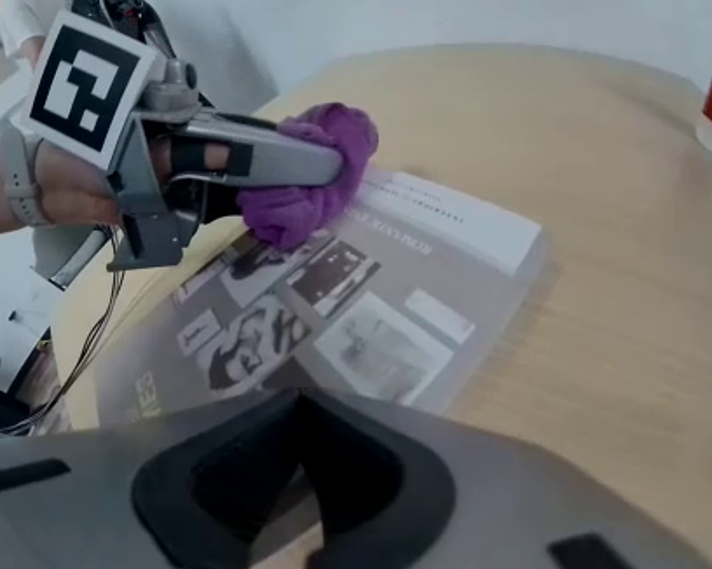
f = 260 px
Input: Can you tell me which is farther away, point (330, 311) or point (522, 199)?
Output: point (522, 199)
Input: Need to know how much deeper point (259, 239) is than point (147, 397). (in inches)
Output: 2.2 in
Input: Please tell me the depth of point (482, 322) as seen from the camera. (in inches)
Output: 4.6 in
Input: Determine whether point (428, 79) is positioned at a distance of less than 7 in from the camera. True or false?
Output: false
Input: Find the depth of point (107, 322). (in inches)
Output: 8.2 in
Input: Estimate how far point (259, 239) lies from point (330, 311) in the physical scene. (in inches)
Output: 3.3 in
